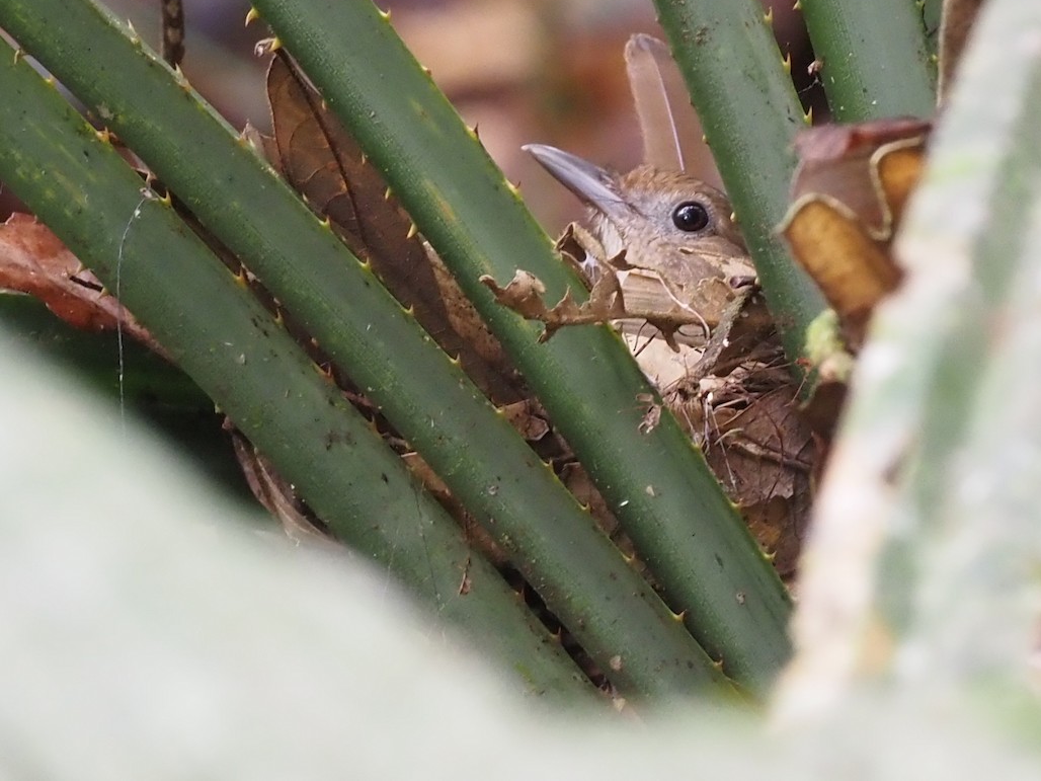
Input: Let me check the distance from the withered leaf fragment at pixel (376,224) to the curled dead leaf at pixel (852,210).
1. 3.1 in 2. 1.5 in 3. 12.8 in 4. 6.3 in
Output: 4. 6.3 in
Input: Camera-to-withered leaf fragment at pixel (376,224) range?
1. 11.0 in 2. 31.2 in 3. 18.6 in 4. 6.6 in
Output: 3. 18.6 in
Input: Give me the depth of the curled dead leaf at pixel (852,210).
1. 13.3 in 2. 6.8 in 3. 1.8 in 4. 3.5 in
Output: 1. 13.3 in
